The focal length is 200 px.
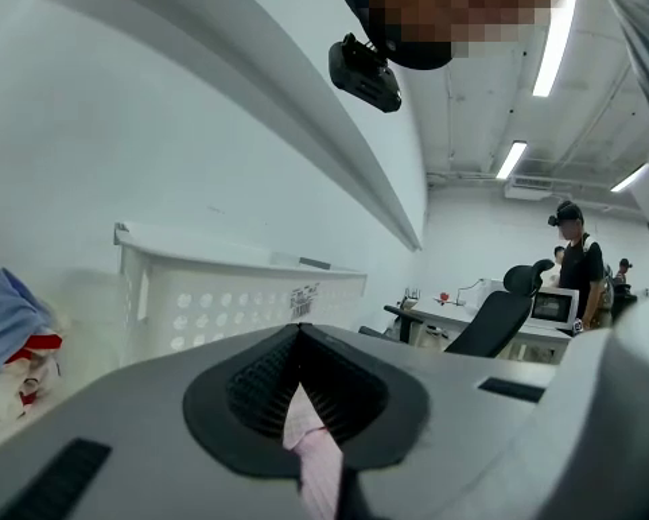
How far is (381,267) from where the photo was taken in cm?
189.8

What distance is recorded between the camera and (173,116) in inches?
10.79

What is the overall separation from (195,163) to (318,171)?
50.2 centimetres

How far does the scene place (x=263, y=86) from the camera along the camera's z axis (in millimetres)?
437

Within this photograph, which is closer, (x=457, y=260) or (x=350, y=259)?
(x=350, y=259)

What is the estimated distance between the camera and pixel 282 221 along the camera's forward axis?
0.632 m

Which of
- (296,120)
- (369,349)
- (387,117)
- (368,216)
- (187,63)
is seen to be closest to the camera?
(369,349)

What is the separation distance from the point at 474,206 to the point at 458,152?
1455 mm

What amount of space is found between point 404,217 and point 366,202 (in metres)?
0.818

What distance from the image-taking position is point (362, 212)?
125.0 cm

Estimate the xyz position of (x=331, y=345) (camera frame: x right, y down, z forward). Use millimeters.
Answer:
(4, 39, 92)

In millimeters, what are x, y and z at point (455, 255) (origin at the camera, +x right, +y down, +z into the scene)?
(2836, -33, 4135)

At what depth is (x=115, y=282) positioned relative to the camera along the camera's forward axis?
0.861ft

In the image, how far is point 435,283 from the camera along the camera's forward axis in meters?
4.313

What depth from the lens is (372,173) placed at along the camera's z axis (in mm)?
1063

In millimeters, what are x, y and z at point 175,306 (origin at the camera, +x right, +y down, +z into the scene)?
(-89, 31, 104)

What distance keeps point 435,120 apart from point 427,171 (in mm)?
1581

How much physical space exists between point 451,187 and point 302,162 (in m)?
4.726

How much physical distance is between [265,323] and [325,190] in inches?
29.20

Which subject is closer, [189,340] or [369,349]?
[369,349]

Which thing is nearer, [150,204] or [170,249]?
[150,204]

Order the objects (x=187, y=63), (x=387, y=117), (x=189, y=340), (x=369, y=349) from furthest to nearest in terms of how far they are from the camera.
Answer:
(x=387, y=117)
(x=187, y=63)
(x=189, y=340)
(x=369, y=349)

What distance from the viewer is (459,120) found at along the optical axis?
2298mm
